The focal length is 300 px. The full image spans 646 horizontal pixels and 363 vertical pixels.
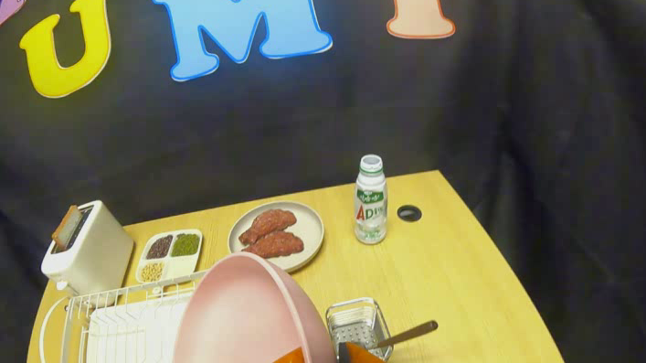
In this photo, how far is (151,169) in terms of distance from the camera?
0.658m

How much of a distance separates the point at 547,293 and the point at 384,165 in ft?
2.099

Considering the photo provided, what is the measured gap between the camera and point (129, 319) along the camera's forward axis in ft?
1.411

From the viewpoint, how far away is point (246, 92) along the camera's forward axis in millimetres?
607

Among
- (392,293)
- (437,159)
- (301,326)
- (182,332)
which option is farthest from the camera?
(437,159)

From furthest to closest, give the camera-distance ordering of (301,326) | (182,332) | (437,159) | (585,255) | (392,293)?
1. (437,159)
2. (585,255)
3. (392,293)
4. (182,332)
5. (301,326)

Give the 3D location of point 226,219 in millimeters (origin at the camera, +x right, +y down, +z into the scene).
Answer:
(-233, 100, 687)

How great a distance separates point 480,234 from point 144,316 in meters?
0.699

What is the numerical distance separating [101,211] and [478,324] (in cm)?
77.8

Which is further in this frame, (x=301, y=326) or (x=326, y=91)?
(x=326, y=91)

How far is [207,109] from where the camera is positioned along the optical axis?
2.005 feet

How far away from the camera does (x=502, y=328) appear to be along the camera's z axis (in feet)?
1.148

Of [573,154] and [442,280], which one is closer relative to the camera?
[442,280]

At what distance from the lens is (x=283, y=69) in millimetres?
591

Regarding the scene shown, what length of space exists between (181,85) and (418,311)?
678mm

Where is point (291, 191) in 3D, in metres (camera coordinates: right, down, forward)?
(-0.081, 0.029, 0.775)

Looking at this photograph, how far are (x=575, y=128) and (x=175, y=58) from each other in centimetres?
88.8

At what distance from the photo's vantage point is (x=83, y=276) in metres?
0.411

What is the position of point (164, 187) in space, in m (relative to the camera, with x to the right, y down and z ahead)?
(-0.407, 0.004, 0.695)

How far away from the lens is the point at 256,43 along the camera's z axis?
1.791 feet

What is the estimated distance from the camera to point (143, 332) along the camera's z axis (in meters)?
0.407

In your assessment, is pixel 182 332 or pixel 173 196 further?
pixel 173 196

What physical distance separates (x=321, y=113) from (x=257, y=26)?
26.8cm
